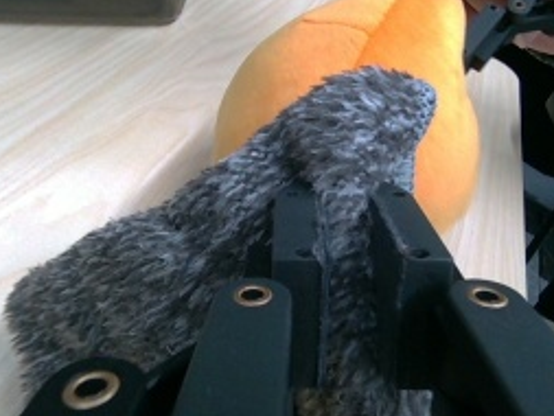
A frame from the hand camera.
Q: How far is pixel 79,230 from where the picture was taken?
A. 6 cm
B. 22 cm
C. 42 cm
D. 12 cm
A: B
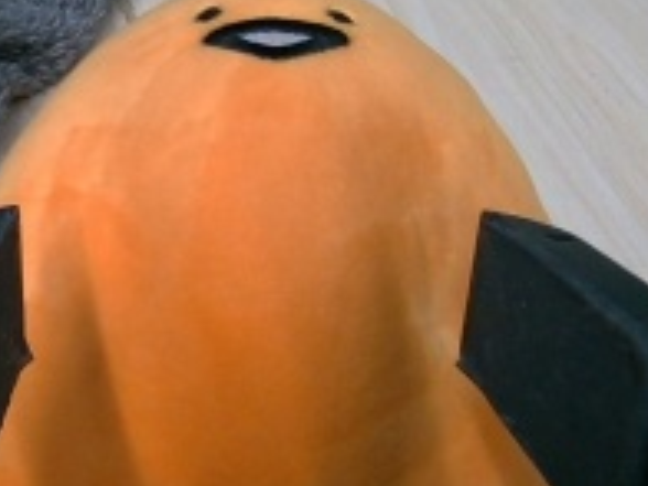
Q: How far is pixel 454,233 from where the picture was taken?
A. 11 cm
B. 15 cm
A: A
